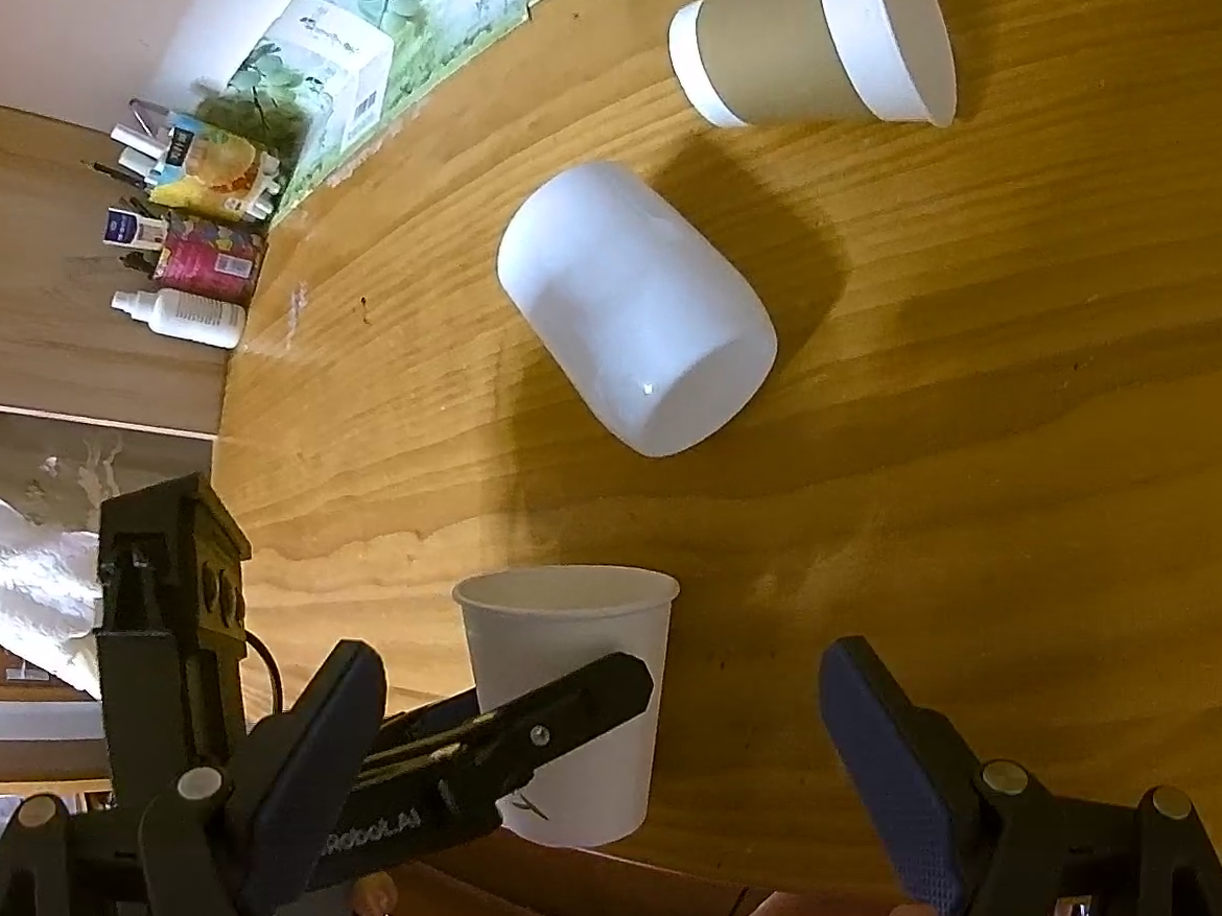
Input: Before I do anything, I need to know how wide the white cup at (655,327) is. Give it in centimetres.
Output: 6.1 centimetres
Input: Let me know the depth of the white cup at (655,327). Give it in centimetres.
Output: 17.8 centimetres
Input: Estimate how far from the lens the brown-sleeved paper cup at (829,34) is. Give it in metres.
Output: 0.143 metres
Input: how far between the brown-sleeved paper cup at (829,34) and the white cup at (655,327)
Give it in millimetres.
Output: 103 millimetres
